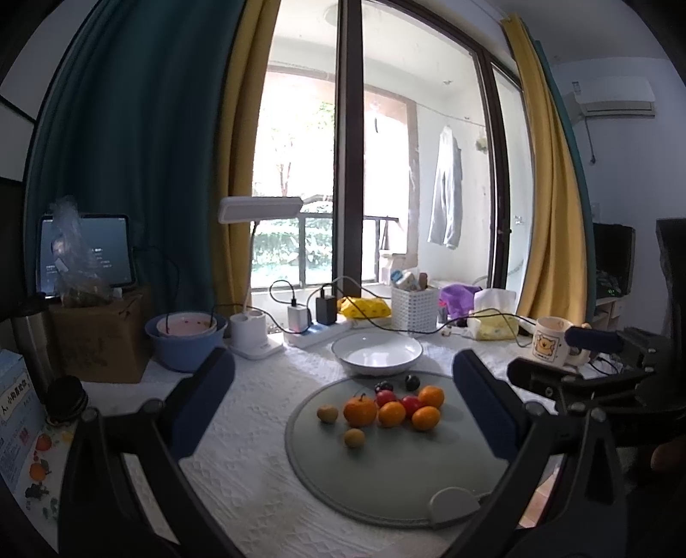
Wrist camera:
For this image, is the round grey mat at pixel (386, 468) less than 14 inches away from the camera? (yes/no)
Yes.
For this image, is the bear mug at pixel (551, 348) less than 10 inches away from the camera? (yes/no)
No.
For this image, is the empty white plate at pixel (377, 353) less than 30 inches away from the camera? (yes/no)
Yes.
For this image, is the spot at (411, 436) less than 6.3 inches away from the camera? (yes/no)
No.
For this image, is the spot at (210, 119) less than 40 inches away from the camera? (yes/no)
Yes.
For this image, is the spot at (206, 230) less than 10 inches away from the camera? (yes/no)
No.
